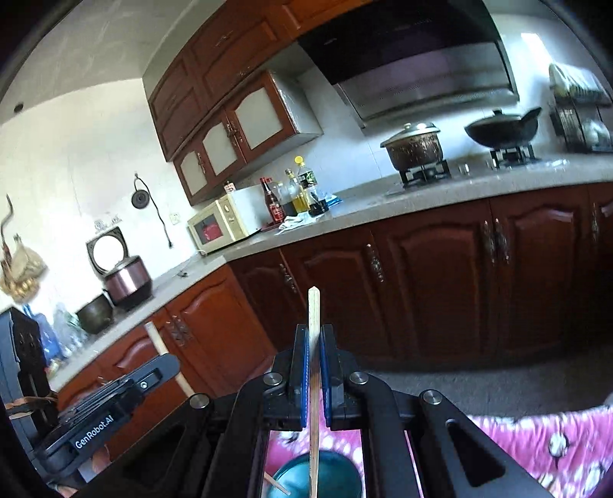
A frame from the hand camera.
Q: Order the surface at (337, 171) and the surface at (275, 272) by distance to the camera: which is closest?
A: The surface at (275, 272)
Q: What's the depth to the surface at (256, 180) in centimetres?
A: Around 153.7 cm
Q: How far away does the surface at (151, 187) sit from the point where this was shot in centimetres?
A: Around 133.5 cm
Q: closest to cam between the surface at (170, 110) and the surface at (489, 232)?
A: The surface at (489, 232)
